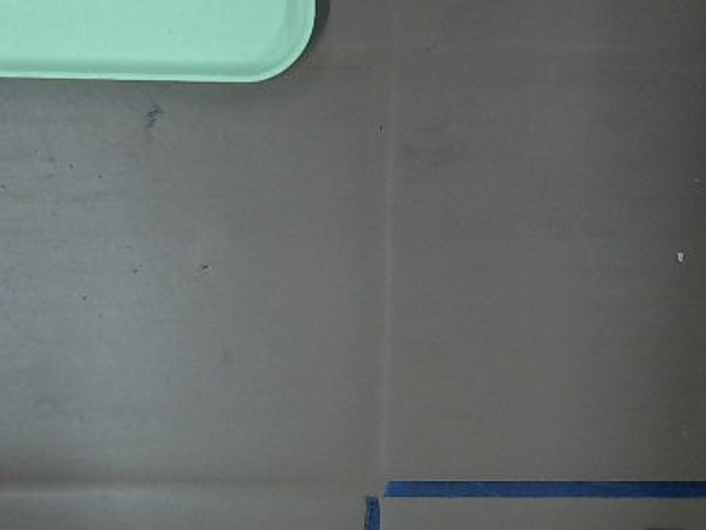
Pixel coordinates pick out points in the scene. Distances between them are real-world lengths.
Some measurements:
Question: How distant is point x=393, y=225 from point x=342, y=255?
Answer: 1.2in

Question: Please determine how far apart point x=499, y=262 and point x=28, y=98 are.
Answer: 10.2in

Question: Guess how far point x=28, y=98 is from the lens.
Answer: 16.1in

Question: Find the depth of point x=51, y=312.
Answer: 17.1in

Question: What's the distance to point x=342, y=255 from the camera position?
Answer: 17.0in

